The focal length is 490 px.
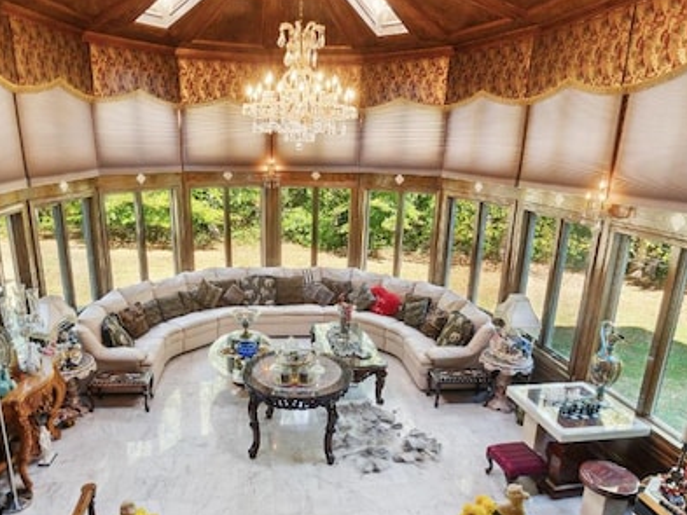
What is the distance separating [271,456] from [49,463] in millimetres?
2324

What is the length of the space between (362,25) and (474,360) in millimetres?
5273

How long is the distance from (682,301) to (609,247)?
920mm

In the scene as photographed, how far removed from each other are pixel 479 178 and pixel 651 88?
270cm

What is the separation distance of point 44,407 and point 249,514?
242 cm

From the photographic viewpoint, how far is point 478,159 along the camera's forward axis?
298 inches

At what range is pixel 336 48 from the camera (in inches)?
327

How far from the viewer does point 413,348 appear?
6.99 meters

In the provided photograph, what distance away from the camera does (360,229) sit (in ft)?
29.6

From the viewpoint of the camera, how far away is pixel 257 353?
6.21 metres

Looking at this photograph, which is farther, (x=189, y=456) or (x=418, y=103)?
(x=418, y=103)

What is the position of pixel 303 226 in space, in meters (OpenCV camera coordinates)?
(-0.81, -0.58, 9.42)

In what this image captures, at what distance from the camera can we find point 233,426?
223 inches

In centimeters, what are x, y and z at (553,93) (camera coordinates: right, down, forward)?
(250, -197, 630)

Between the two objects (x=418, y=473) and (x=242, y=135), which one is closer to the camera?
(x=418, y=473)

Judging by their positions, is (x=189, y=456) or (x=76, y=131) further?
(x=76, y=131)

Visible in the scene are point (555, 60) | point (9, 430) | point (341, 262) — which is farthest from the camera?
point (341, 262)

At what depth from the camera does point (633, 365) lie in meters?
7.10

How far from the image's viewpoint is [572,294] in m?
6.54

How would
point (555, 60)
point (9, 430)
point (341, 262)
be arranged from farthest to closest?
point (341, 262), point (555, 60), point (9, 430)

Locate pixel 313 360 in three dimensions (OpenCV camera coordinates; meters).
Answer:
(-0.38, 1.23, 5.75)

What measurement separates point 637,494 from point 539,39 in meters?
5.27

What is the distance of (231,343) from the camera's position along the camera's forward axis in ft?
21.3
